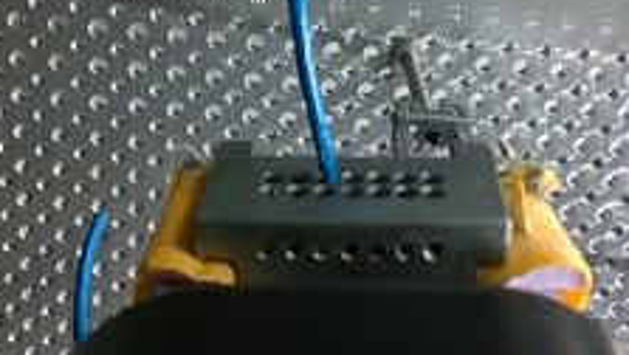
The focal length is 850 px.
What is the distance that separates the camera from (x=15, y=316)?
532mm

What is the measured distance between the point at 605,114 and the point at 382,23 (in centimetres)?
13.4

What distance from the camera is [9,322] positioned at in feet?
1.75

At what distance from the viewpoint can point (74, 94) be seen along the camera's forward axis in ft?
1.56

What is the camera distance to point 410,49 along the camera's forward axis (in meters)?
0.45

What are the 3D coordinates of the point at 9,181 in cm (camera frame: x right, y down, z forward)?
(-17.5, 0.2, 50.0)

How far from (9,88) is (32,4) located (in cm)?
5.1

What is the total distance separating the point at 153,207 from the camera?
1.638 ft

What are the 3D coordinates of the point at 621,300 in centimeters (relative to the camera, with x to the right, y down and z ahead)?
(18.7, 7.5, 51.1)

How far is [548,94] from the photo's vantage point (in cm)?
46.3

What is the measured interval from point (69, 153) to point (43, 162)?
16 millimetres

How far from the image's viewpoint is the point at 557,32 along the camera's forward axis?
0.45 meters

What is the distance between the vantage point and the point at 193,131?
484 mm

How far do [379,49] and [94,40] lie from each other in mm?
154
